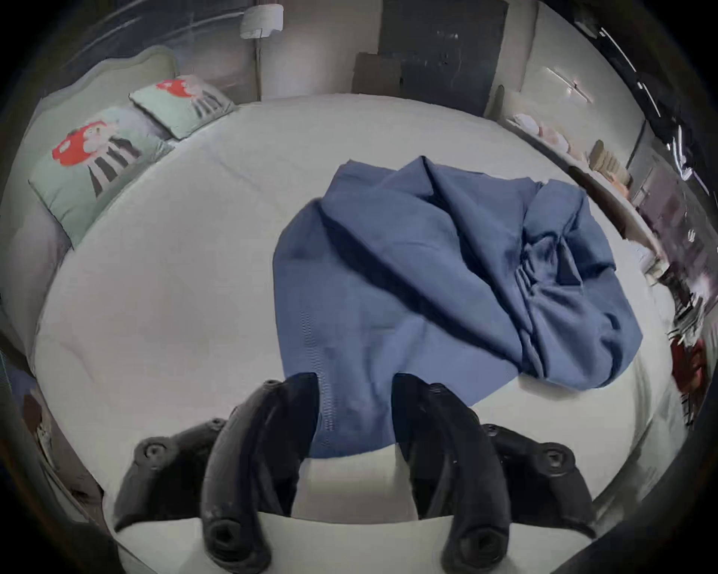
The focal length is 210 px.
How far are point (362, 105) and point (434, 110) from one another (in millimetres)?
334

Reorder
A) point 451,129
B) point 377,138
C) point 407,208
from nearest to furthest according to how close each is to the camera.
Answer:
point 407,208 → point 377,138 → point 451,129

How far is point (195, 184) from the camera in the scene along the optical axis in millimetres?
228

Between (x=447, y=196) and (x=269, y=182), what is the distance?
203mm

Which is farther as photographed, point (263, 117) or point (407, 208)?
point (263, 117)

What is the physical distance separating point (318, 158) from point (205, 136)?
1.628ft

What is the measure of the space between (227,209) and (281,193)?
0.204 feet

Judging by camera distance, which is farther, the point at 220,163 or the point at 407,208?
the point at 220,163

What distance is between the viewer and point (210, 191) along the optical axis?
8.33 inches

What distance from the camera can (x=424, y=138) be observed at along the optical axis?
343mm

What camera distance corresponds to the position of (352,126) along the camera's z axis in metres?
0.362

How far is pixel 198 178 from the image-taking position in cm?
23.7

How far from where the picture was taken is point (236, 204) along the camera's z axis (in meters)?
0.192

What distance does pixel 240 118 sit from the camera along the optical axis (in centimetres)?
50.5

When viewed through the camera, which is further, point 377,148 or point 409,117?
point 409,117

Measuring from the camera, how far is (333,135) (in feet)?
1.040

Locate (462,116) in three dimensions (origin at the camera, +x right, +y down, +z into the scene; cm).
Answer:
(47.2, -78.3, 69.2)

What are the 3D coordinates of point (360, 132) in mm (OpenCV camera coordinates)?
(2, -293, 335)

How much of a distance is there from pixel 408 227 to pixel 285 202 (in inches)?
4.84

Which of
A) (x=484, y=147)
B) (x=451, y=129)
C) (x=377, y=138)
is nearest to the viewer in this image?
(x=377, y=138)

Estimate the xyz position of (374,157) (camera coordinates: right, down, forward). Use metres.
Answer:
(0.021, -0.181, 0.261)

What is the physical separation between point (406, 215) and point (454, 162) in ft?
0.614

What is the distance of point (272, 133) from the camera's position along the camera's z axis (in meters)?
0.342
